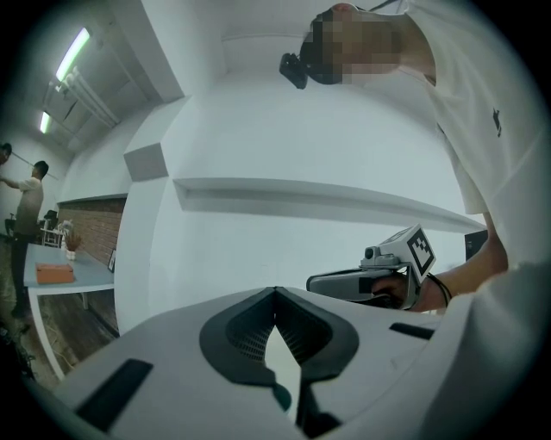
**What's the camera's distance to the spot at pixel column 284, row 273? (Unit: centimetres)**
Looks like 69.8 centimetres.

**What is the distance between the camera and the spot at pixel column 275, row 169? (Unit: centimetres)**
Close to 65.9 centimetres.

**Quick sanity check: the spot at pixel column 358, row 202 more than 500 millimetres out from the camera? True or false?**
True.

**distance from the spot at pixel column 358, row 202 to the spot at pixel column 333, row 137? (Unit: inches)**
I get 18.1 inches.

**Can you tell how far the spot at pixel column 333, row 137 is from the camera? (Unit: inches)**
About 28.3 inches.

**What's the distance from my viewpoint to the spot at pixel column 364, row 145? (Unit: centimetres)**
71.2 centimetres, roughly.

